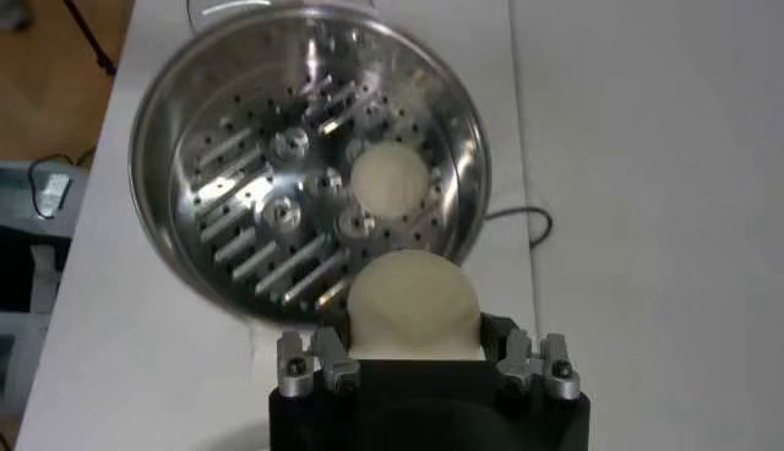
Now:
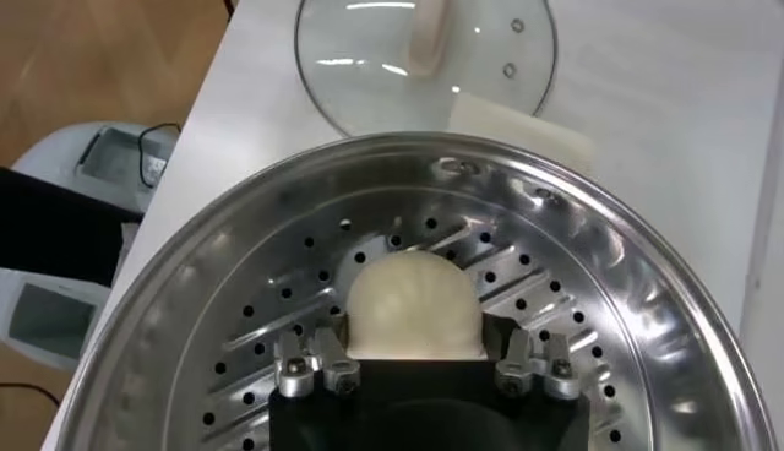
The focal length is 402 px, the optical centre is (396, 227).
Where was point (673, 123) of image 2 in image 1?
[458, 47]
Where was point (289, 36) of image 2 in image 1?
[182, 22]
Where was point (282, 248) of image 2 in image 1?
[218, 110]
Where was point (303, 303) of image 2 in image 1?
[239, 141]
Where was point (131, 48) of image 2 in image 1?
out of view
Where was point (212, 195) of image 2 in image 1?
hidden
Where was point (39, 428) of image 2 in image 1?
out of view
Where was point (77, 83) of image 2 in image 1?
out of view
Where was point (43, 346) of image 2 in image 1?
out of view
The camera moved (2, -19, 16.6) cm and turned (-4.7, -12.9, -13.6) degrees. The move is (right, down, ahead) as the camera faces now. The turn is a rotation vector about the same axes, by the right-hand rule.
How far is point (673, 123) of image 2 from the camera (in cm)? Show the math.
Same point in image 1: (458, 47)
Lens distortion: small
With the camera's turn undone = (458, 47) rotated by (4.7, 12.9, 13.6) degrees = (611, 24)
Shift in y = 24 − 123 = -99 px
Pixels from centre = 24 − 227 = -203 px
Depth = (focal length × move down − pixels from centre × move ahead) ÷ shift = (402 × (-19) − (-203) × 16.6) ÷ (-99) = (-7638 − (-3369.8)) ÷ (-99) = -4268.2 ÷ (-99) = 43.1 cm
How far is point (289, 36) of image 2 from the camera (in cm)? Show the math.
Same point in image 1: (182, 22)
Lens distortion: small
With the camera's turn undone = (182, 22) rotated by (4.7, 12.9, 13.6) degrees = (334, -37)
Shift in y = -37 − 36 = -73 px
Pixels from centre = -37 − 227 = -264 px
Depth = (focal length × move down − pixels from centre × move ahead) ÷ shift = (402 × (-19) − (-264) × 16.6) ÷ (-73) = (-7638 − (-4382.4)) ÷ (-73) = -3255.6 ÷ (-73) = 44.6 cm
